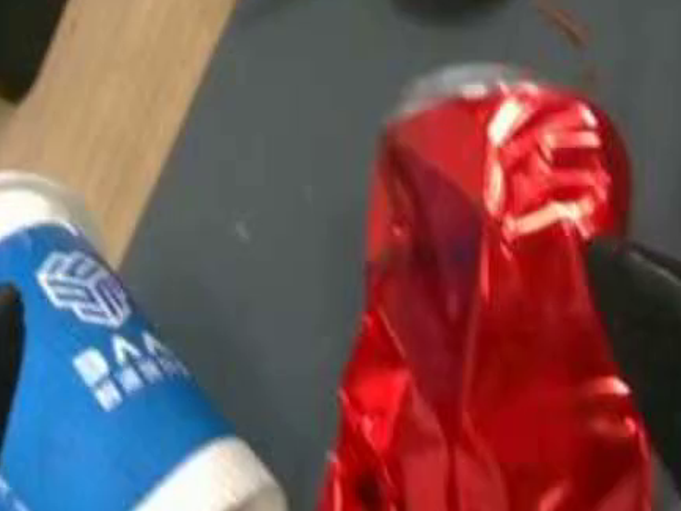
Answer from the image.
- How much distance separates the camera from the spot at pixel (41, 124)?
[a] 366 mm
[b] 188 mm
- [a]
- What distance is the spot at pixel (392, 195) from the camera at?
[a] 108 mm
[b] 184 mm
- [b]
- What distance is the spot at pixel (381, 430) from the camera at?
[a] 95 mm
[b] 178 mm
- [b]
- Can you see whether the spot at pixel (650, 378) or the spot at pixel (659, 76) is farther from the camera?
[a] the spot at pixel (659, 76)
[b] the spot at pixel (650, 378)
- [a]
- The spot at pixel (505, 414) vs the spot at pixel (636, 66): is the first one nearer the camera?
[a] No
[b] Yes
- [b]
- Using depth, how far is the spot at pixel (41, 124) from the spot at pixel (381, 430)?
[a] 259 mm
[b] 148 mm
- [a]
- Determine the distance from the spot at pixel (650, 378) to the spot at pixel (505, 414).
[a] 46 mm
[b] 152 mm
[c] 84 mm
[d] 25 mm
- [a]
